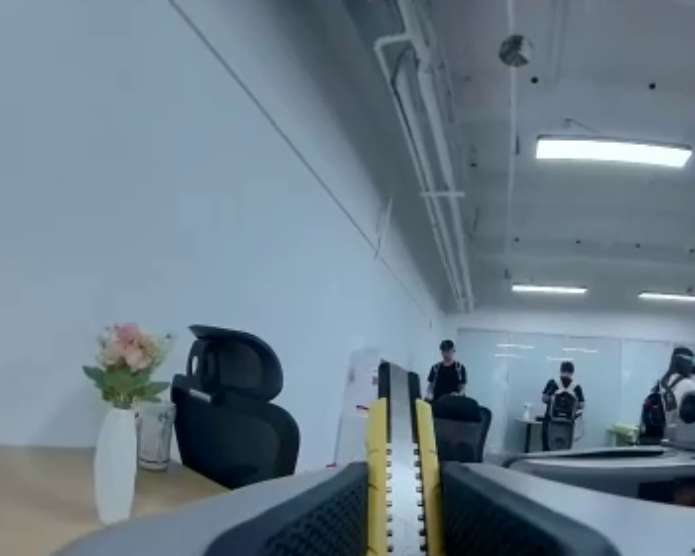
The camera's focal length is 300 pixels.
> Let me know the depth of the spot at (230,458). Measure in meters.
approx. 0.68 m
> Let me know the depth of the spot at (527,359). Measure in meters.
approx. 4.45 m
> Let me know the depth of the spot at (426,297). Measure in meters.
approx. 4.20 m
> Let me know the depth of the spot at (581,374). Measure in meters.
approx. 3.96 m
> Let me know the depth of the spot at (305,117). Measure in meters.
approx. 1.63 m
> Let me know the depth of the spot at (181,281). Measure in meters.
approx. 1.00 m
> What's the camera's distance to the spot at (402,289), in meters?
approx. 3.26 m
